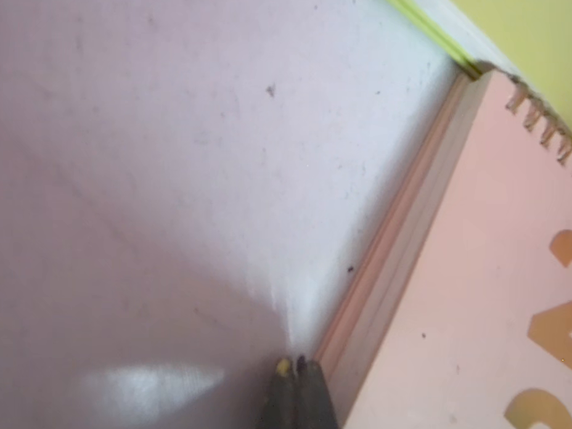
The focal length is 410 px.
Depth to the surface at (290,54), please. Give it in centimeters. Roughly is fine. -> The depth is 8 centimeters.
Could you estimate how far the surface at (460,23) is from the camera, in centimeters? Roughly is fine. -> The surface at (460,23) sits about 10 centimeters away.
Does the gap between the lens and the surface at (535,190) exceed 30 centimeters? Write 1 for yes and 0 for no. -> 0
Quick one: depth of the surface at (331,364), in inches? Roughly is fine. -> The depth is 4 inches.
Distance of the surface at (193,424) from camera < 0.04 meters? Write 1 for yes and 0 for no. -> 0
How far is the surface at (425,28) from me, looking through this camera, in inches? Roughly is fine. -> The surface at (425,28) sits about 4 inches away.
